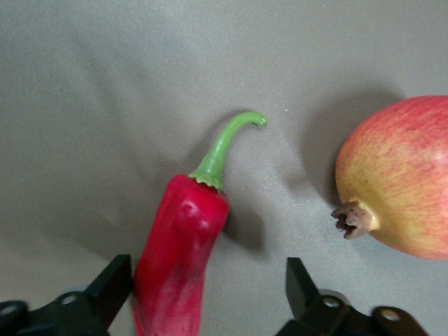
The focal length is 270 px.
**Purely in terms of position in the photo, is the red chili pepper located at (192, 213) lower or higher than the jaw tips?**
Higher.

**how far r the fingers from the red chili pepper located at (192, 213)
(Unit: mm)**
Roughly 63 millimetres.

